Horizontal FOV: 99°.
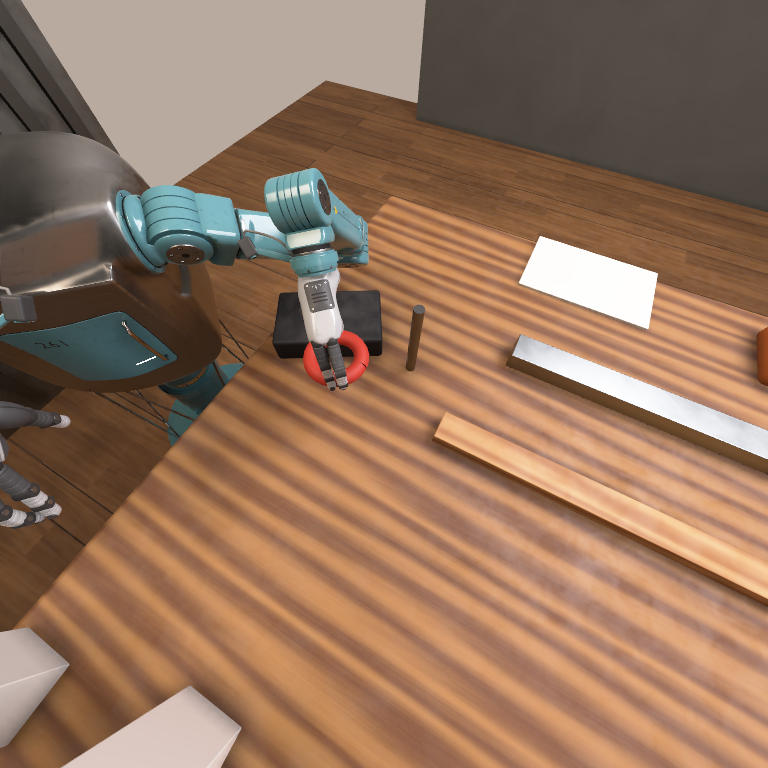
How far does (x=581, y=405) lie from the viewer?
2.129 feet

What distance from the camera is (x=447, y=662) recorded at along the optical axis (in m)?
0.455

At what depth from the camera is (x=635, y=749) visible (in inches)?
16.37

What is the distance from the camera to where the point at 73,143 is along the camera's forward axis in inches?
18.97

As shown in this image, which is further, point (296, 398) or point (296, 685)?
point (296, 398)

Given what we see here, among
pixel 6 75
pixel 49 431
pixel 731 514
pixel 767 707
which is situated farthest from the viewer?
pixel 49 431

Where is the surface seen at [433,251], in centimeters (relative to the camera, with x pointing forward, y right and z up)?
(86.2, 13.1, 35.0)

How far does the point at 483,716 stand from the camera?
1.408 feet

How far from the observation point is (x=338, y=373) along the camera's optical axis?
0.473 m

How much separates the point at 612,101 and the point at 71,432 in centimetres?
379.7

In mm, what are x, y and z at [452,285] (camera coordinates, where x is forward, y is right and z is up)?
(803, 168, 242)

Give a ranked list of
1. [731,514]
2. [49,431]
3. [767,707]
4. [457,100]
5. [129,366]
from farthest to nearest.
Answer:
[457,100], [49,431], [129,366], [731,514], [767,707]

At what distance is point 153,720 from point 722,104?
3.605m

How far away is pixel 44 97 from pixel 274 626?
138.9 centimetres

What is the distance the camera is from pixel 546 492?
1.786 ft

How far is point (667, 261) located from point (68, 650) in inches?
117.94

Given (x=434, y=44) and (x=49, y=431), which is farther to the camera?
(x=434, y=44)

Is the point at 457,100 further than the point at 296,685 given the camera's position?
Yes

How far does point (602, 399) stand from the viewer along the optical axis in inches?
24.95

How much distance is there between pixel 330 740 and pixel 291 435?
1.384ft

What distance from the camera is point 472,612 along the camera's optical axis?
48.4cm

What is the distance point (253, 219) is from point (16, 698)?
0.719m

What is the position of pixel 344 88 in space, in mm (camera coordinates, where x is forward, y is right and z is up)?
(3227, -390, 2920)
